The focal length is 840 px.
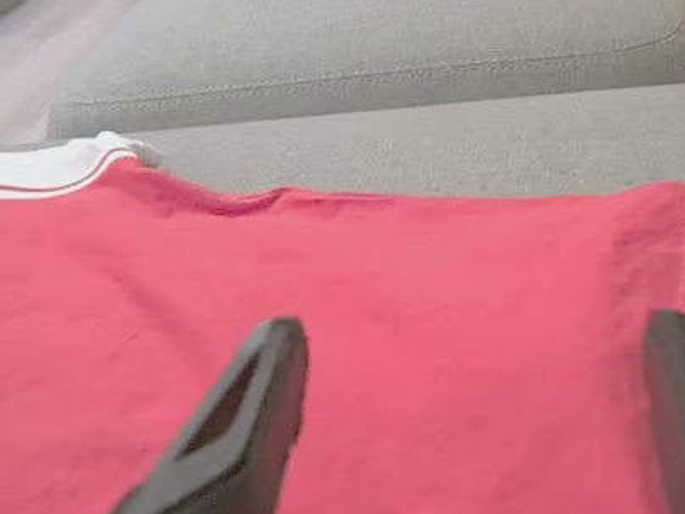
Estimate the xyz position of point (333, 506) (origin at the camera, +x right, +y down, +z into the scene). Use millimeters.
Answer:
(-2, 71, 237)

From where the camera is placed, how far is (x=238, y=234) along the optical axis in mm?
354

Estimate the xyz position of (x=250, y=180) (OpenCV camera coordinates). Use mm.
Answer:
(-44, -37, 422)

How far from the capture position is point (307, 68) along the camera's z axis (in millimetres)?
658

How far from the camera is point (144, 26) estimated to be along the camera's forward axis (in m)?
0.764

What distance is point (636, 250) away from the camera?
0.274 metres

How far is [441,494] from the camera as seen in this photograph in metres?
0.229

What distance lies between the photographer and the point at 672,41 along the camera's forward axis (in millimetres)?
608

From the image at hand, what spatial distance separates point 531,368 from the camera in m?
0.248

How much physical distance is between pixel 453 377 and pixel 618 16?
464 mm

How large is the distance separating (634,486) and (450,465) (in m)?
0.053

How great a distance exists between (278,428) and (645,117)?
0.358 meters

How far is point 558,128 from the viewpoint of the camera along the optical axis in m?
0.411

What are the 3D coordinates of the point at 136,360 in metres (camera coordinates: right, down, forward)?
(-0.072, 0.037, 0.309)

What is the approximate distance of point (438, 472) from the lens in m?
0.234

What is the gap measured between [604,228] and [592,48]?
0.361 meters

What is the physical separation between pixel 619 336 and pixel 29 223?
0.278 m
